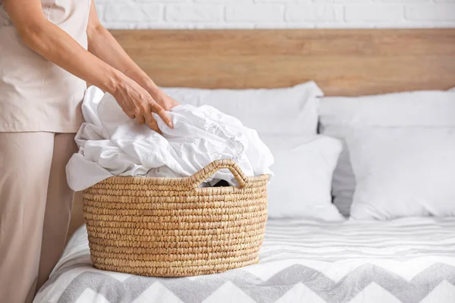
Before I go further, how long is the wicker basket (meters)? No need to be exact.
0.4

